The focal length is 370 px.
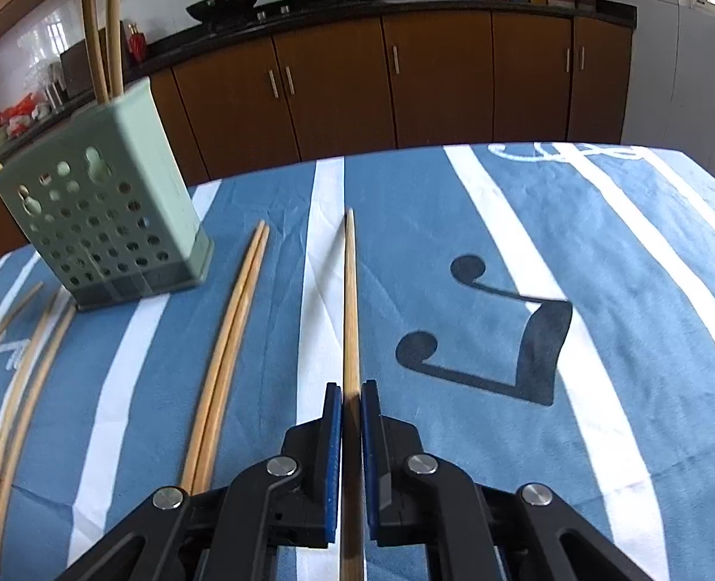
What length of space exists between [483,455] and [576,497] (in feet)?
0.154

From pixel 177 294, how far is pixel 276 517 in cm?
21.5

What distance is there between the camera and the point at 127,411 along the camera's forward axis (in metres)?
0.173

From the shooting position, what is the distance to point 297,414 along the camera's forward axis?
0.541 ft

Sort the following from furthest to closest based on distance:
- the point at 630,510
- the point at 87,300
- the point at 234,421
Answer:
the point at 87,300
the point at 234,421
the point at 630,510

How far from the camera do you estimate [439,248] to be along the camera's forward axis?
0.239 m

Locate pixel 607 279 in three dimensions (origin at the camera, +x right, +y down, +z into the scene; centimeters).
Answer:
(16.1, -0.8, 19.9)

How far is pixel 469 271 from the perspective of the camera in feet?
0.720

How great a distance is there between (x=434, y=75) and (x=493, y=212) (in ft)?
3.814

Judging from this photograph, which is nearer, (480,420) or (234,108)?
(480,420)

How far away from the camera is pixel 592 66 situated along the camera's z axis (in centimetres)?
110.1

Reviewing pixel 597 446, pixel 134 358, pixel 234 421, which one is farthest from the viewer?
pixel 134 358

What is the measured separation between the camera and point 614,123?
1287 millimetres

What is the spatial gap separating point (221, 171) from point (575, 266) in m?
1.371

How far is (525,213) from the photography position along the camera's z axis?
257 millimetres

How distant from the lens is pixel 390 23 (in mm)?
1010

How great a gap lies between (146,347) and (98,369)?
0.042m

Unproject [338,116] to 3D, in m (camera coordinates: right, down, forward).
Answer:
(-0.065, -0.633, 1.240)

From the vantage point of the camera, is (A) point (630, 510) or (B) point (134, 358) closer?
(A) point (630, 510)

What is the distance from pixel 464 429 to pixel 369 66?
1.283m

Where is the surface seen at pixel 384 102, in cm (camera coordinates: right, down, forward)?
(9.9, -68.5, 122.0)

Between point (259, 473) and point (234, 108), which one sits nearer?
point (259, 473)

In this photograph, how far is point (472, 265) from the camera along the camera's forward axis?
223mm
